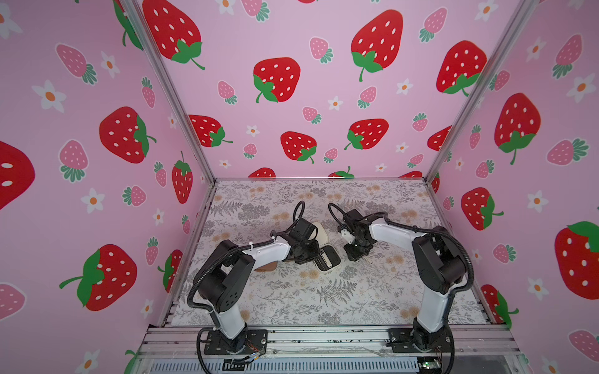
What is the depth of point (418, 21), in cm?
74.1
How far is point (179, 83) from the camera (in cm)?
87.1
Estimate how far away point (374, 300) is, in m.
0.840
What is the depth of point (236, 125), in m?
1.022
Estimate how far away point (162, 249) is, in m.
0.832
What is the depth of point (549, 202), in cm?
64.0
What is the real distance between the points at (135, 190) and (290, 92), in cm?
65.4
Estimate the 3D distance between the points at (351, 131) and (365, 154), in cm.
15.4
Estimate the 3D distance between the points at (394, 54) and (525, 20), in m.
0.386
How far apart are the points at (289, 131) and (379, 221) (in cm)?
60.8
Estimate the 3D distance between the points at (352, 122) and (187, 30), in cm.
68.8
